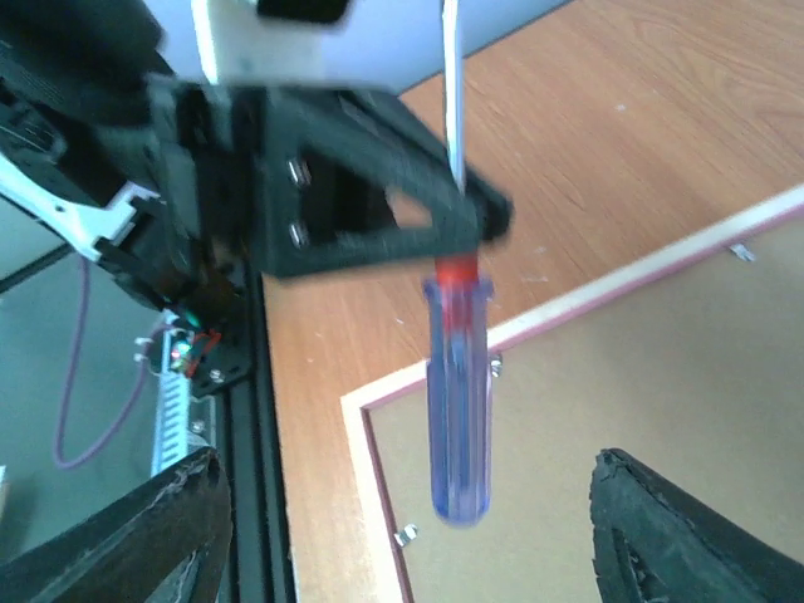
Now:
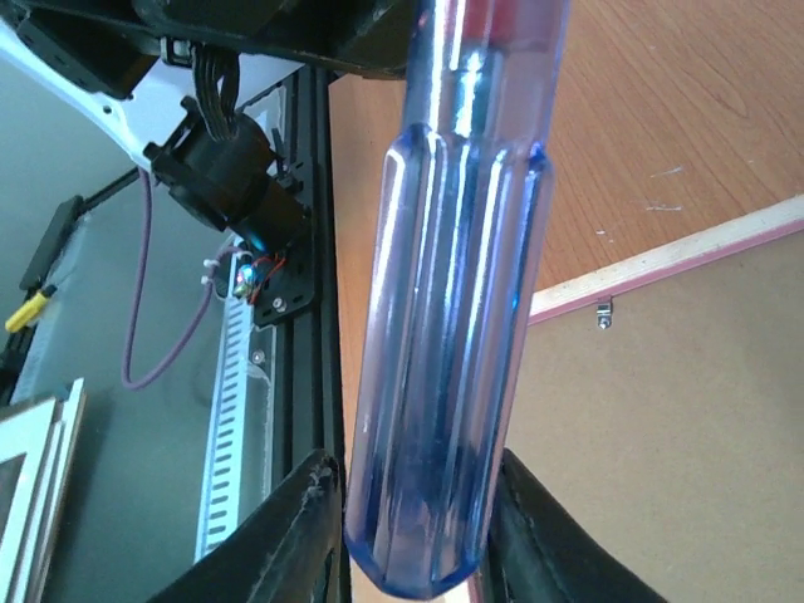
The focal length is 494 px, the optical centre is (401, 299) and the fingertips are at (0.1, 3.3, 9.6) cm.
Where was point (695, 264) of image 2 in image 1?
[558, 322]
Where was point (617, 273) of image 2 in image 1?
[503, 330]
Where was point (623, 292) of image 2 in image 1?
[509, 347]
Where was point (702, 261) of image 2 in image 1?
[563, 320]
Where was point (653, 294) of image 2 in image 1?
[530, 347]
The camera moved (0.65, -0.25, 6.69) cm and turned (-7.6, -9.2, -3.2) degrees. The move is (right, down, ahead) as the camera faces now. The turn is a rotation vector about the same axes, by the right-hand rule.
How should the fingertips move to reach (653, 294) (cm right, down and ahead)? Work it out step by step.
In image 1: (530, 347)
Lens distortion: small, but the parallax is too slight for a reliable depth
Depth ≈ 28.7 cm
Right of the camera ≈ 14.8 cm
Down from the camera ≈ -0.3 cm
From the fingertips = (right, down, depth) - fingertips = (14.8, -0.3, 28.7) - (0.1, 3.3, 9.6) = (14.7, -3.6, 19.1) cm
Between the fingers? no
